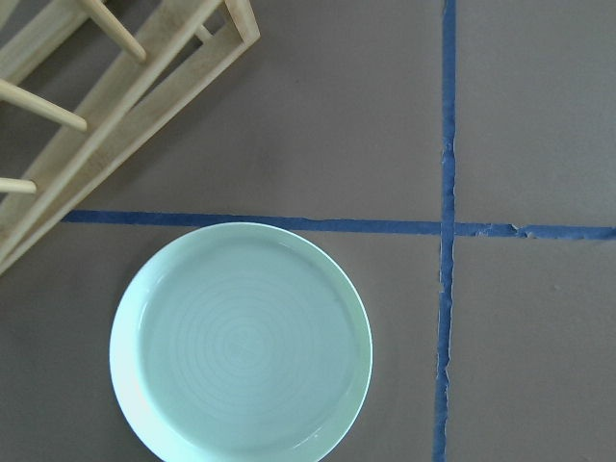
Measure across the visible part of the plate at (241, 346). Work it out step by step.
Physical size ≈ 19.0 cm
Edge pixels: (110, 342), (371, 342)
Apparent size = 371 − 110 = 261 px
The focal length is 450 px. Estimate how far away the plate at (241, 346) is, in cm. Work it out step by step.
Depth = focal length × physical size ÷ apparent size = 450 × 19.0 ÷ 261 = 32.8 cm
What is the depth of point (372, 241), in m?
0.33
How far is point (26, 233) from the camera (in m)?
0.33
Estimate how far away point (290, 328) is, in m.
0.33
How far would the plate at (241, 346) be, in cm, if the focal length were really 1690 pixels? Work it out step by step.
Depth = focal length × physical size ÷ apparent size = 1690 × 19.0 ÷ 261 = 123.0 cm
